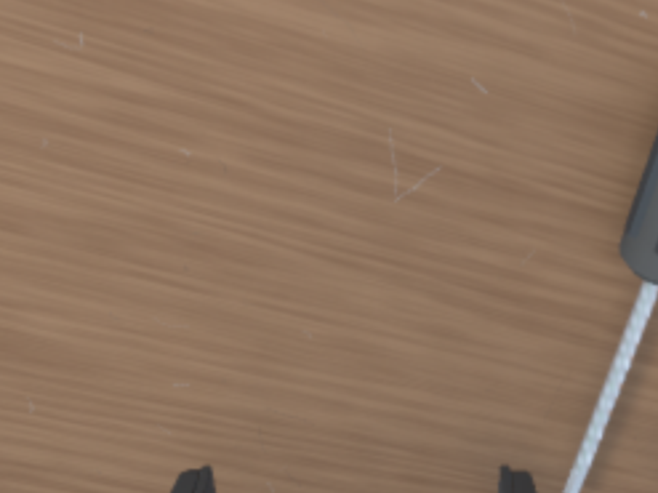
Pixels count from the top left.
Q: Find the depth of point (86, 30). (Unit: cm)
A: 17.8
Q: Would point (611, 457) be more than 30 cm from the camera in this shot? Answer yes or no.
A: no
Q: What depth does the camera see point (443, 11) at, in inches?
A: 6.7
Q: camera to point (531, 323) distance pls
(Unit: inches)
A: 8.4
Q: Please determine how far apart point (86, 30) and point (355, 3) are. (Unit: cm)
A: 5.6
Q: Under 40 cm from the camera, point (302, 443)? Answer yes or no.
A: yes
